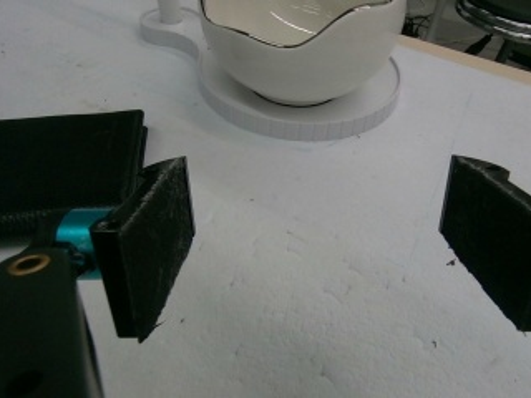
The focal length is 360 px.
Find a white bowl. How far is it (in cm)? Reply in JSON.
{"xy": [302, 48], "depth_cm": 19.8}
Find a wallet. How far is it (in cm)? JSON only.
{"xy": [25, 168], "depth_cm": 20.1}
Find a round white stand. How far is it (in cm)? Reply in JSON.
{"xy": [331, 120], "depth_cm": 24.9}
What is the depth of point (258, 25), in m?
0.276
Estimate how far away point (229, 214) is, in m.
0.205
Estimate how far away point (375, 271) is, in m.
0.186
